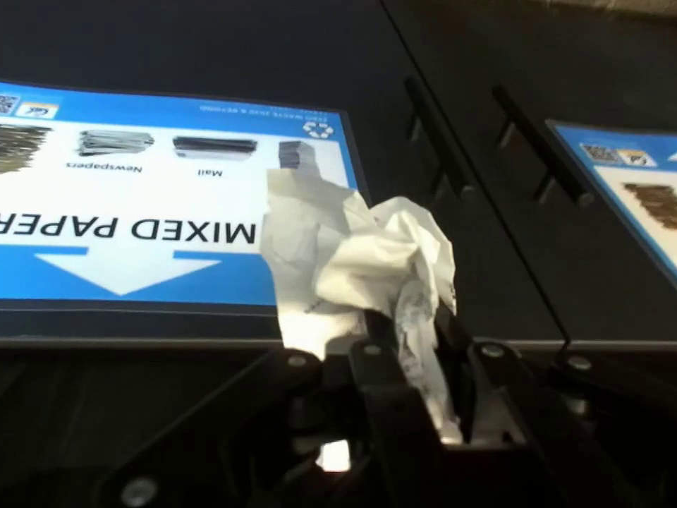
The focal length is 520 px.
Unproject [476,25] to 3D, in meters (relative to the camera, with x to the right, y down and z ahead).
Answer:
(0.177, -0.296, 0.682)

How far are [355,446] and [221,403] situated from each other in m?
0.030

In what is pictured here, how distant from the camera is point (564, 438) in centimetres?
9.2

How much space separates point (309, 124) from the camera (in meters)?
0.413

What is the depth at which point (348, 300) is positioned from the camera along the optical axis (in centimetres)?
16.2

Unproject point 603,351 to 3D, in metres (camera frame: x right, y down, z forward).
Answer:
(0.147, 0.054, 0.297)

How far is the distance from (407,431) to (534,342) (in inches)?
8.55

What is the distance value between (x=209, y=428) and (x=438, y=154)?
11.71 inches

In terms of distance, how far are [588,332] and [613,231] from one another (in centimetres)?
10.9

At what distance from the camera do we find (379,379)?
0.115 metres

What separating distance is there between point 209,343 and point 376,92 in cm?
31.5

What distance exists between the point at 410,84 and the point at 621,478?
388 mm

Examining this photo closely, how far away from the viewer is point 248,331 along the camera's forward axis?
10.08 inches

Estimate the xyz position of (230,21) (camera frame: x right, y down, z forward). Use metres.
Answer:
(-0.118, -0.252, 0.555)

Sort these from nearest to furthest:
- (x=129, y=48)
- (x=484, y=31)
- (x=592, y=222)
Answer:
(x=592, y=222) → (x=129, y=48) → (x=484, y=31)

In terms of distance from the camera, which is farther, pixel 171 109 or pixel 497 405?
pixel 171 109

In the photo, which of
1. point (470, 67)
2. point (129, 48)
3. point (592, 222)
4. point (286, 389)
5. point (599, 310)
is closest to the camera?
point (286, 389)

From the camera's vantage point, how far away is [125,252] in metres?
0.277

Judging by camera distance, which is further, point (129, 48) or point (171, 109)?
point (129, 48)

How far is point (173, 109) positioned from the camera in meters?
0.397

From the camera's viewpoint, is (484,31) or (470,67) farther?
(484,31)

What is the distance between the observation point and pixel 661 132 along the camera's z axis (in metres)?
0.511

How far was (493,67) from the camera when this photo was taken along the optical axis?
57.5 centimetres
